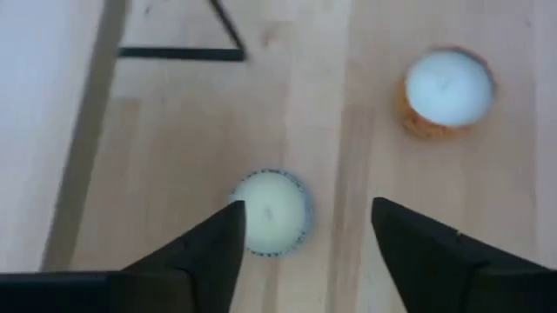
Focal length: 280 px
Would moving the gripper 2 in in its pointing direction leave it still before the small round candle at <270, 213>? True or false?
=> True
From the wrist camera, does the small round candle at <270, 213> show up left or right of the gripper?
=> Left
